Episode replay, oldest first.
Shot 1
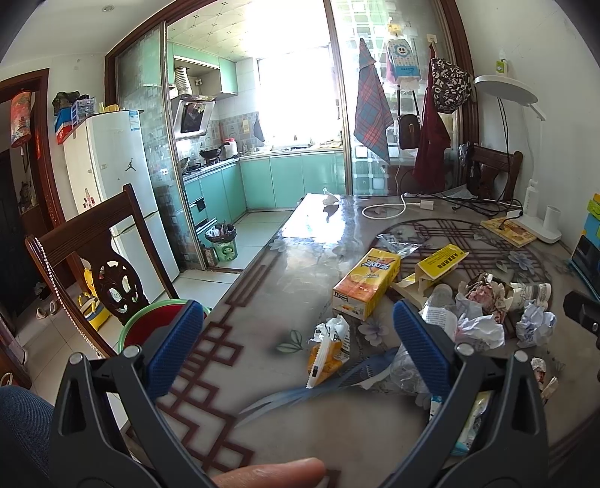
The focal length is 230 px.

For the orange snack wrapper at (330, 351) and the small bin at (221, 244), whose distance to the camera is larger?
I'd go with the small bin.
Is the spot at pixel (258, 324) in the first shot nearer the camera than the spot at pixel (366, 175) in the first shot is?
Yes
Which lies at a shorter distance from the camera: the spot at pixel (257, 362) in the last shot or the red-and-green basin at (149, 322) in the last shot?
Pretty sure it's the spot at pixel (257, 362) in the last shot.
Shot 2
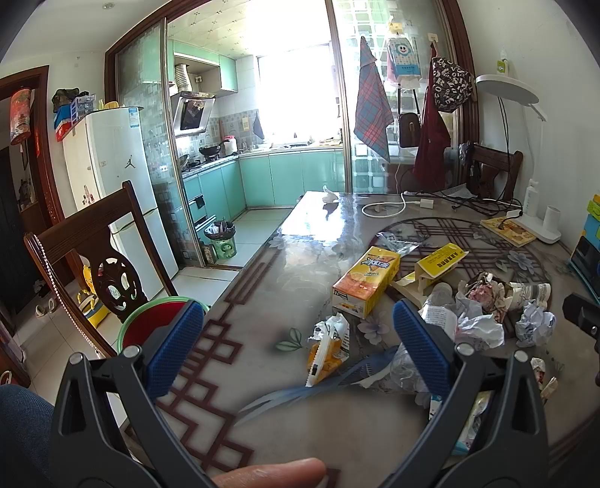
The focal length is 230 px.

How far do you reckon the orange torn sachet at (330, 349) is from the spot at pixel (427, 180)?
Best guess: 114.2 cm.
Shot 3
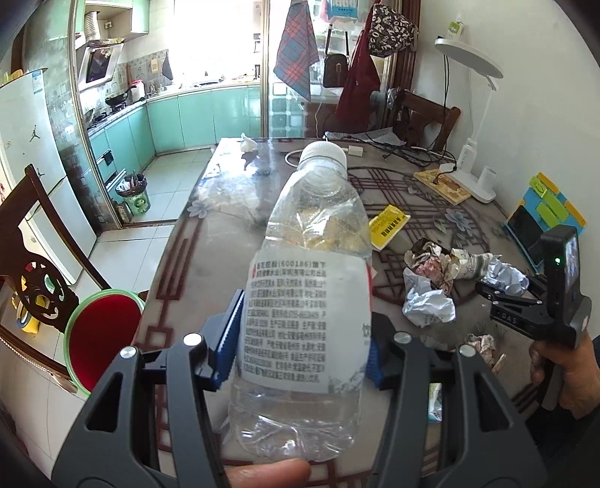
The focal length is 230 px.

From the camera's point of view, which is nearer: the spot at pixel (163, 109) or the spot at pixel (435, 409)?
That's the spot at pixel (435, 409).
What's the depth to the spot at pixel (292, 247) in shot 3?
9.2 cm from the camera.
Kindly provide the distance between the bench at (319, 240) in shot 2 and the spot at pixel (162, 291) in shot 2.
They're about 163.3 cm apart.
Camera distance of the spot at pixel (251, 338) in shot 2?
Maybe 28.3 cm.
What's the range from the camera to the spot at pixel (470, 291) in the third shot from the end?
I'd say 24.6 cm.
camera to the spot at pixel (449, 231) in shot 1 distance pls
Around 48.8 cm.
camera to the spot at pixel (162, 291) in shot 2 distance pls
It's about 159.4 cm away.
